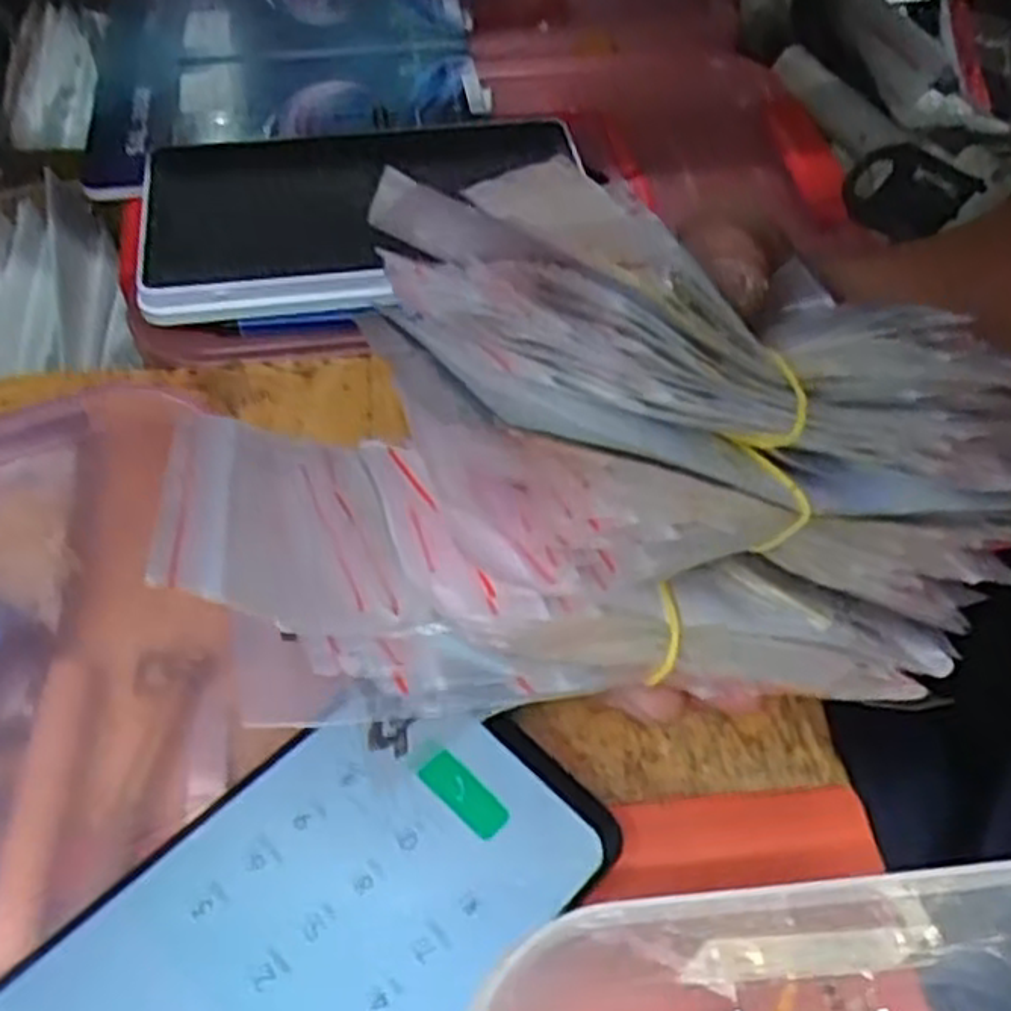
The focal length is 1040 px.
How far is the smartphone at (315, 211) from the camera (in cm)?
42.2
